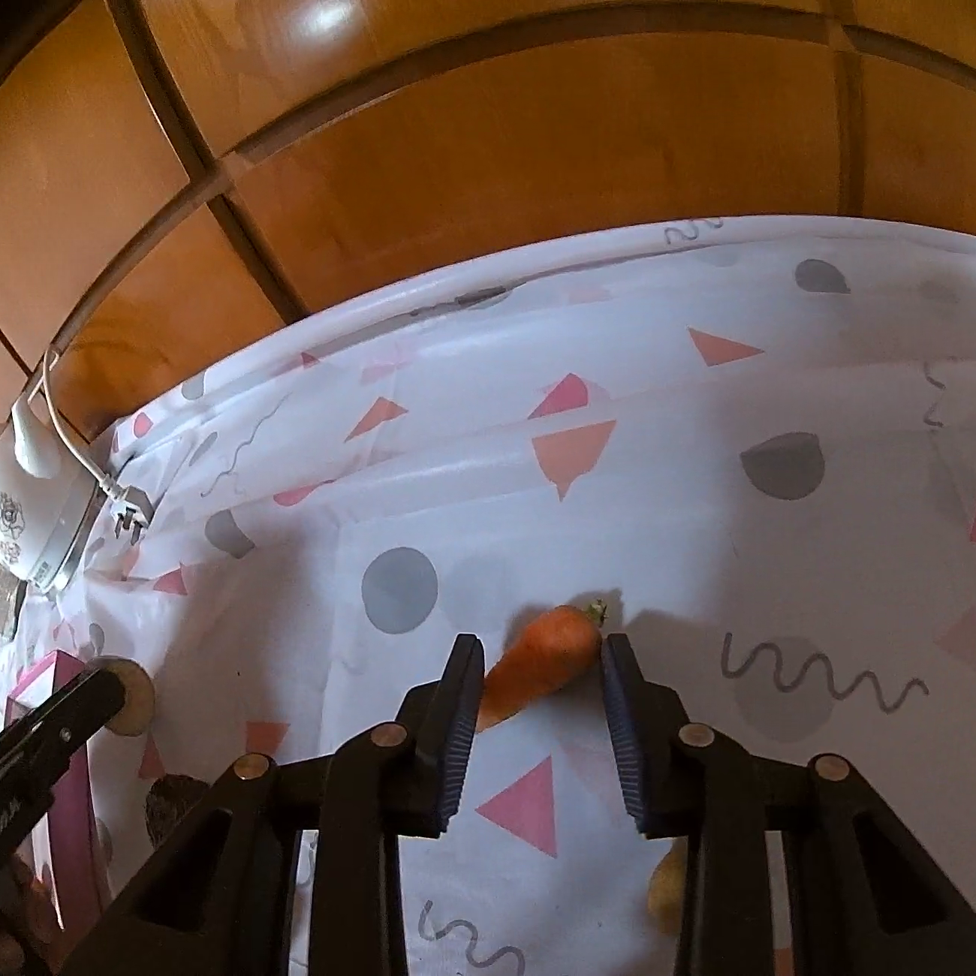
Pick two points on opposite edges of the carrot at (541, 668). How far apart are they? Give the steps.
True span ≈ 1.8 cm
Edges: (518, 635), (556, 689)
Span in pixels = √((556 - 518)² + (689 - 635)²) = 66 px
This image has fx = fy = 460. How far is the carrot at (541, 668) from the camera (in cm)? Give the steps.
Distance from the camera = focal length × true span / span in pixels = 460 × 1.8 / 66 = 12.5 cm
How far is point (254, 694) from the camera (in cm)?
14.8
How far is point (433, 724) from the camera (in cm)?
8.2
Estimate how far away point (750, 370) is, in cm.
17.2
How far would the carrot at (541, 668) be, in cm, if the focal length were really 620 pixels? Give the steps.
Distance from the camera = focal length × true span / span in pixels = 620 × 1.8 / 66 = 16.9 cm
